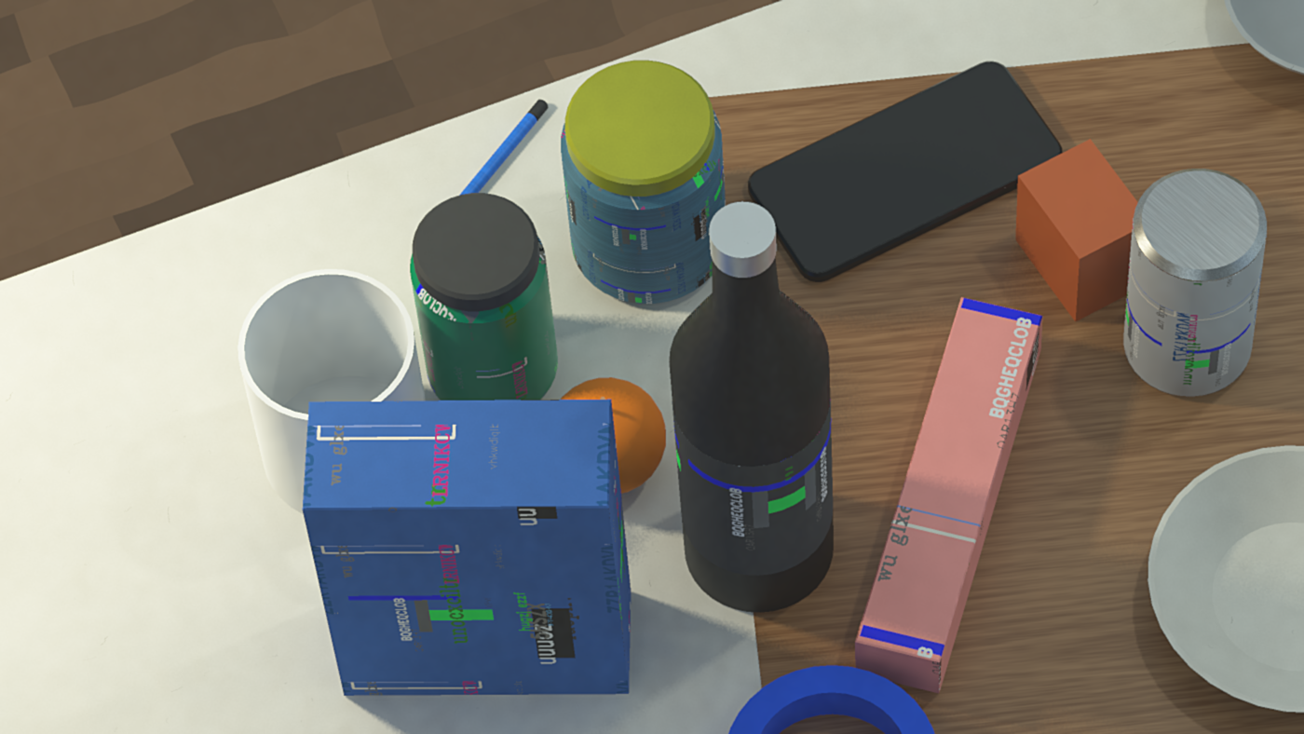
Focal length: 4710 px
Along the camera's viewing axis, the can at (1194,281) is 7.6 ft out.
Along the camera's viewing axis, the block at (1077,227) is 7.9 ft out.
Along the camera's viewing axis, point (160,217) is 11.8 ft out.
